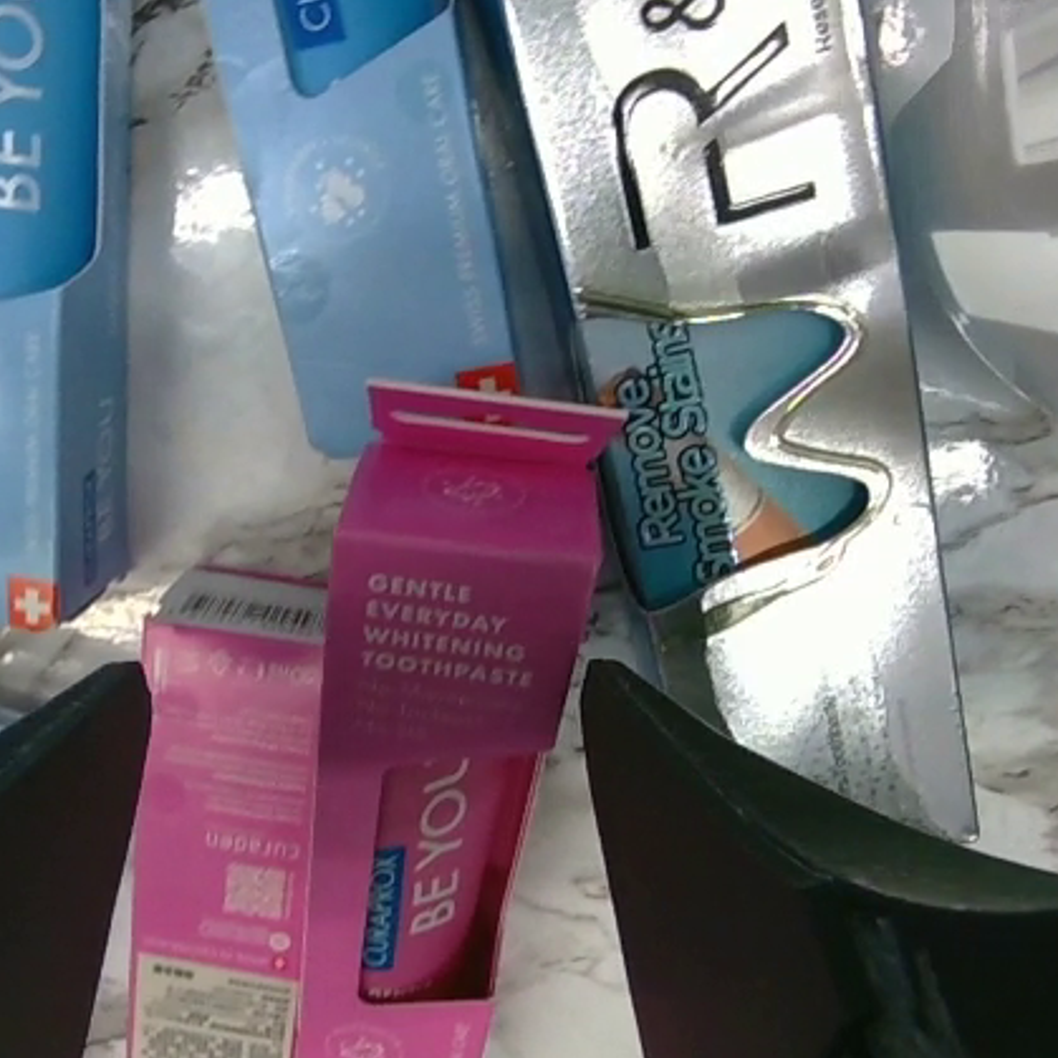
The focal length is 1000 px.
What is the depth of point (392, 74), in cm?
14.7
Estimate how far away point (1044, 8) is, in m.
0.11
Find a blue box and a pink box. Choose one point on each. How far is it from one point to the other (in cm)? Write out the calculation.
Blue box: pixel (369, 188), depth ~ 15.2 cm
Pink box: pixel (470, 529), depth ~ 13.8 cm
Difference across the image ~ 5.5 cm
Depth difference = 15.2 - 13.8 = 1.4 cm
Total distance = sqrt(difference across the image**2 + depth difference**2) = sqrt(5.5**2 + 1.4**2) = 5.7 cm
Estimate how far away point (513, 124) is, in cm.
15.4
